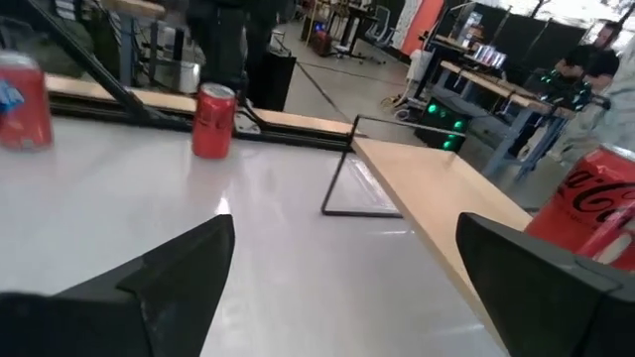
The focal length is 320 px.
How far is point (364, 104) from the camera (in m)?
3.926
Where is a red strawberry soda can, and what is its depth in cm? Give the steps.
Position in the image: (25, 110)
Opposite edges: (26, 55), (26, 148)
Size in pixels = 148 - 55 = 93 px
Actual size: about 12.8 cm
Depth = focal length * actual size / size in pixels = 320 * 12.8 / 93 = 44.0 cm
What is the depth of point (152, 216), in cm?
42.7
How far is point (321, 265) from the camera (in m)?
0.443
